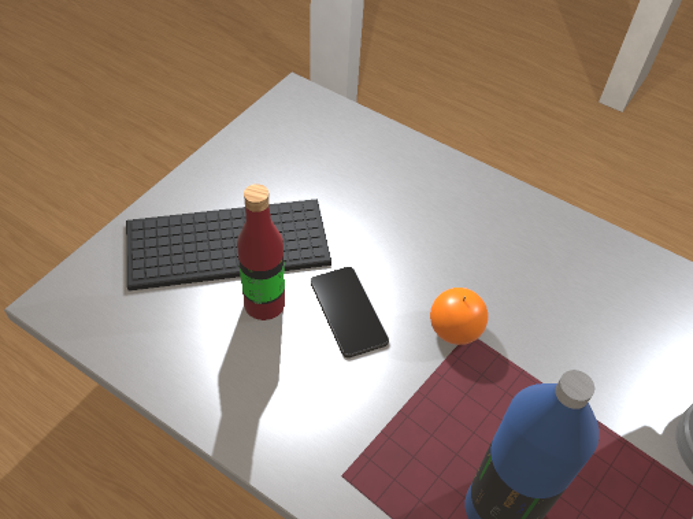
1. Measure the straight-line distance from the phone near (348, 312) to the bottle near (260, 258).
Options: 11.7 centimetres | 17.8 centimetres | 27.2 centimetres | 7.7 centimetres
17.8 centimetres
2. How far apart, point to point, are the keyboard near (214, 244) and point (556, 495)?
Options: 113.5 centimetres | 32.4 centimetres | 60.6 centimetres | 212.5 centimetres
60.6 centimetres
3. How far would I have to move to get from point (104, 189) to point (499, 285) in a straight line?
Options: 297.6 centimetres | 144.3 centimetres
144.3 centimetres
